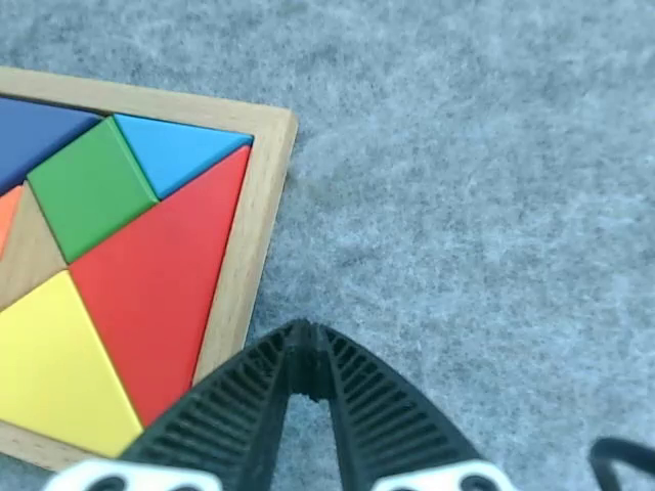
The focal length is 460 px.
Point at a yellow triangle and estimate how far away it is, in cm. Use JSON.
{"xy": [62, 393], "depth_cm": 13.5}
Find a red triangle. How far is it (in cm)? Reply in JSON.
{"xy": [146, 281], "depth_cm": 13.6}
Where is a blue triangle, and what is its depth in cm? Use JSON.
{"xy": [174, 152], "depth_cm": 14.1}
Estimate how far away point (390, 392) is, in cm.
9.5
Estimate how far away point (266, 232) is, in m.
0.14
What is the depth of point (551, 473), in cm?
12.2
